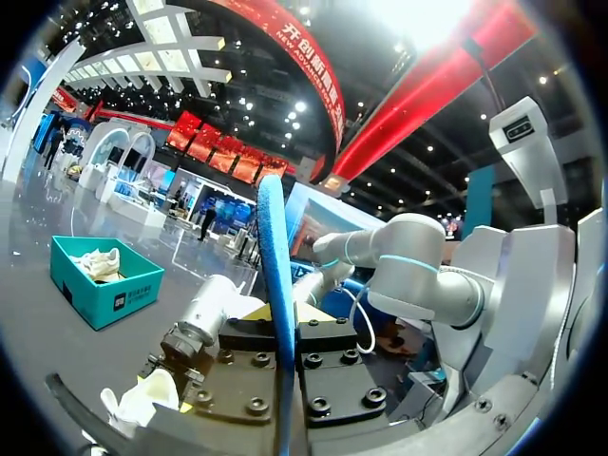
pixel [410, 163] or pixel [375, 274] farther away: Pixel [410, 163]
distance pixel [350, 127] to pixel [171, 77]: 5.92 m
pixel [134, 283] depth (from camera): 0.44 m
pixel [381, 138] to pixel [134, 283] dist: 5.30 m
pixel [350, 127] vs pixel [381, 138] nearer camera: Pixel [381, 138]
